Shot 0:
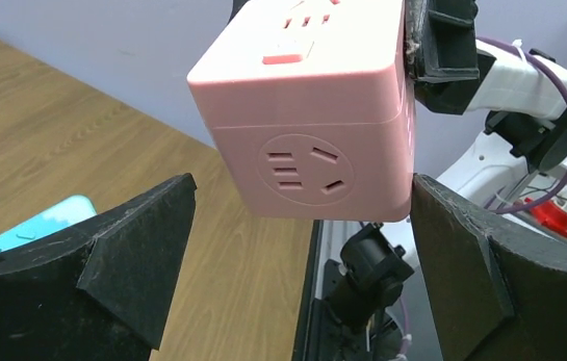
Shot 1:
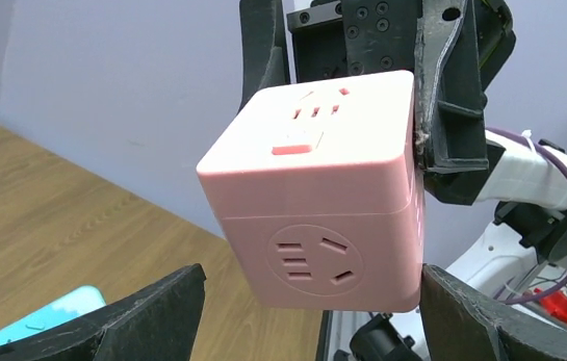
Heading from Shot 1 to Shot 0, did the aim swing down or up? down
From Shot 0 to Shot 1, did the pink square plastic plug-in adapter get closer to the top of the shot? no
